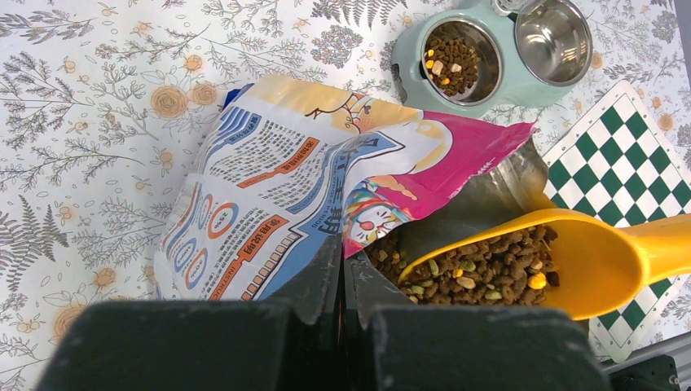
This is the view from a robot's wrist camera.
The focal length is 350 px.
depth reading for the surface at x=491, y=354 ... 3 cm
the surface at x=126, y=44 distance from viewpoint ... 40 cm
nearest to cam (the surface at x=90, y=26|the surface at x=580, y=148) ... the surface at x=90, y=26
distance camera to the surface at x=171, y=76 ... 41 cm
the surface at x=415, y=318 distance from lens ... 3 cm
